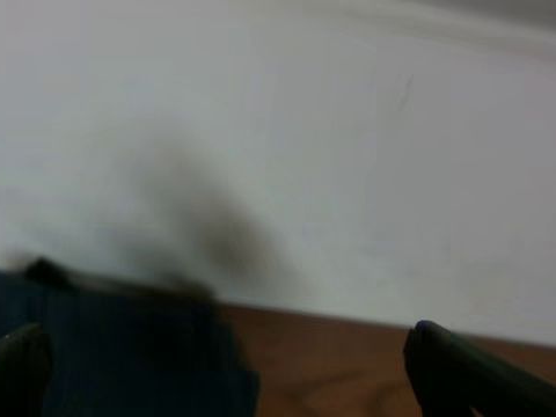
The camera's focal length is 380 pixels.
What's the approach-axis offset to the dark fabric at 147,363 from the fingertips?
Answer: about 15.5 cm
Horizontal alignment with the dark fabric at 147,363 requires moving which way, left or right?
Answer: left
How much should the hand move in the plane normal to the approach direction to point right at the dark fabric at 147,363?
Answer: left by 7.0 cm and down by 18.2 cm
